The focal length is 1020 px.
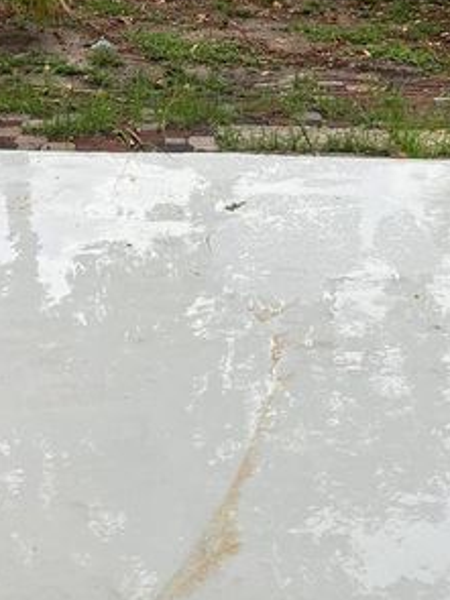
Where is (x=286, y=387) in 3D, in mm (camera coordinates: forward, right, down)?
(2188, 127, 178)

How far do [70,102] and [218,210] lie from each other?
72.7 inches

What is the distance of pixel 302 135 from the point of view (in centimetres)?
419

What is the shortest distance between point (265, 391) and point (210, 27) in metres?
4.20

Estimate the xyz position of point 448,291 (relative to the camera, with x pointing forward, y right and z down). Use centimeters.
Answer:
(259, 56, -3)

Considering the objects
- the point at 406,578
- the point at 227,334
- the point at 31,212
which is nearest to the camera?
the point at 406,578

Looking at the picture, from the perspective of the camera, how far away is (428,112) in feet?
15.1

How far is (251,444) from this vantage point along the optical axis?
78.8 inches

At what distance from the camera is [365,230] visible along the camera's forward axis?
2904mm

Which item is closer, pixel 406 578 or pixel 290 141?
pixel 406 578

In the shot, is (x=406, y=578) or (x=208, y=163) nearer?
(x=406, y=578)

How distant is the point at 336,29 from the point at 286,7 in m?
0.56

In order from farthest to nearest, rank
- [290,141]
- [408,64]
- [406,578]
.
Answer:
[408,64]
[290,141]
[406,578]

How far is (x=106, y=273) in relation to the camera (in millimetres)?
2607

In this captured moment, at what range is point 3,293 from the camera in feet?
8.17

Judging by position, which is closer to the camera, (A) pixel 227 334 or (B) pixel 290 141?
(A) pixel 227 334

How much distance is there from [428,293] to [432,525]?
888 millimetres

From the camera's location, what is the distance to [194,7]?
634 cm

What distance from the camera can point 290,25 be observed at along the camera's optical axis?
6.04 metres

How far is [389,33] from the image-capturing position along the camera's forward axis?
596 centimetres

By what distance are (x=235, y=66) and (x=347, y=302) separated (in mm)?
3005

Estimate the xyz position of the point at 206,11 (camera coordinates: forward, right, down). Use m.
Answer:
(6.27, -0.11, -1.83)

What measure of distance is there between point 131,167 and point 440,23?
359 centimetres
